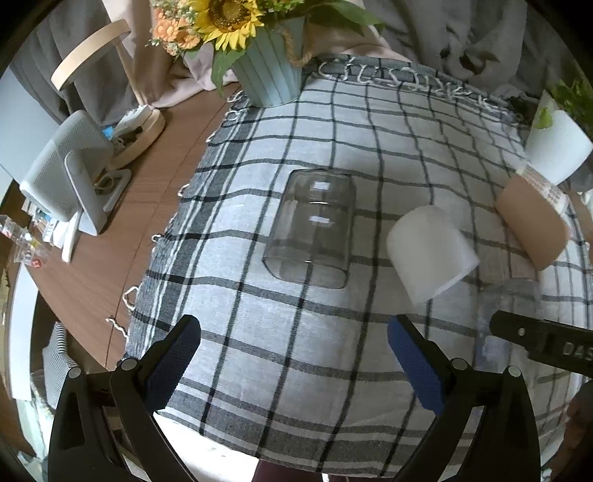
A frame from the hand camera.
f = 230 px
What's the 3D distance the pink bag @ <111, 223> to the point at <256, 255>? pink bag not found
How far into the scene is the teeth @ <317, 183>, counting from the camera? can't see any teeth
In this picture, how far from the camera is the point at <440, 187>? 22.7cm
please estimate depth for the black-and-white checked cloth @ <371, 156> 26.0cm
